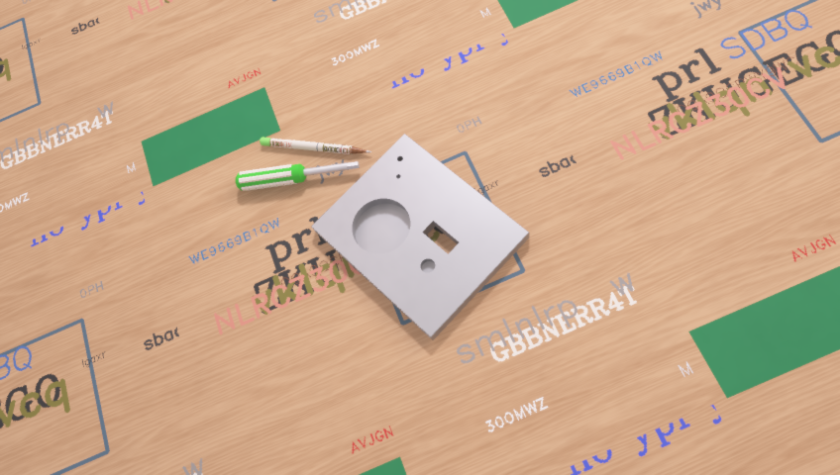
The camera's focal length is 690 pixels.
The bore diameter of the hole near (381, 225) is 0.05 m.
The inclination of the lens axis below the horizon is 67 degrees.
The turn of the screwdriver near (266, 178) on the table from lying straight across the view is 4 degrees.
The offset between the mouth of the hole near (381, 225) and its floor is 0.01 m.
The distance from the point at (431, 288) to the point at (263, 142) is 0.22 m.
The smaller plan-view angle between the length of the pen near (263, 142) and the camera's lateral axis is 11 degrees.
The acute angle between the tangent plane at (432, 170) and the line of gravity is 90 degrees.
